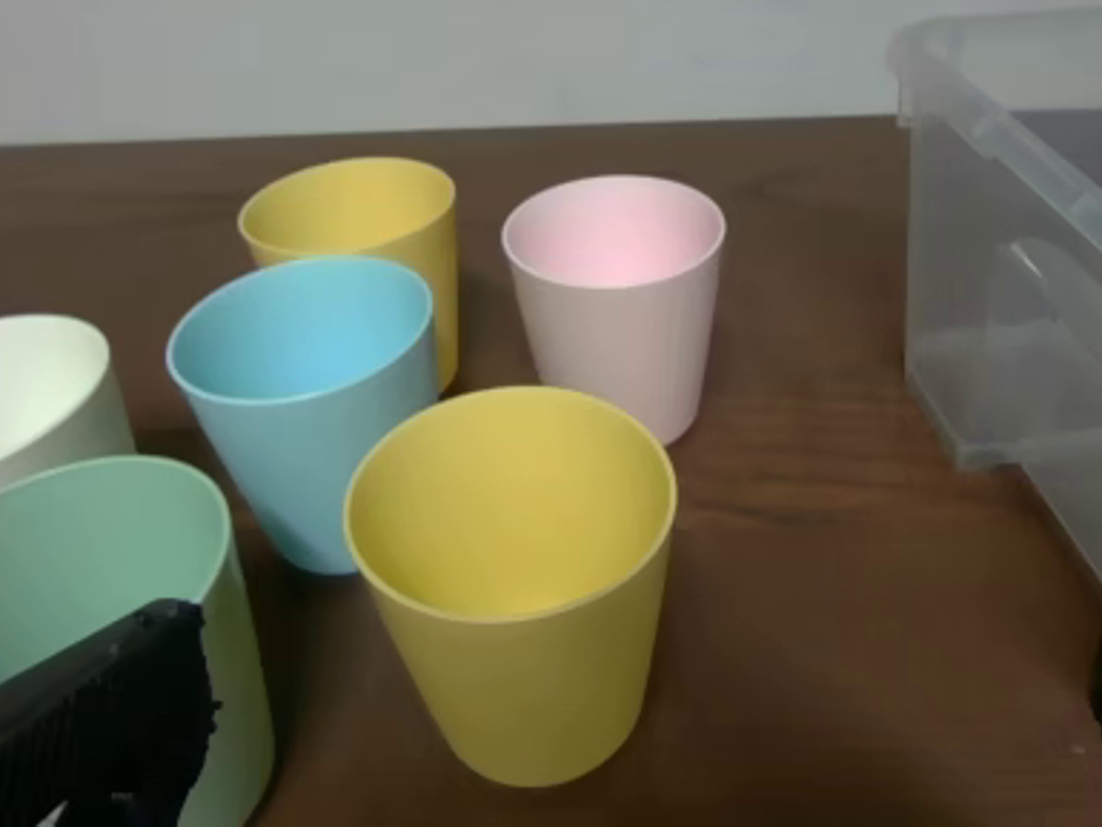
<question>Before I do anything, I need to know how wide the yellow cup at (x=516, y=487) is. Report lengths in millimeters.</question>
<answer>around 68 mm</answer>
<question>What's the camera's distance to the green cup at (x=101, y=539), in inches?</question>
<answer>around 9.2 in</answer>
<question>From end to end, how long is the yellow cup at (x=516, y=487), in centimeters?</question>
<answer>around 9.8 cm</answer>
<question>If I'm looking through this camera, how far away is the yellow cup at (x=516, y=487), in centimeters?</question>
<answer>around 25.2 cm</answer>
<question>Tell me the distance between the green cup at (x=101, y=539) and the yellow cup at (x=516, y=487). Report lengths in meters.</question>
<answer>around 0.105 m</answer>
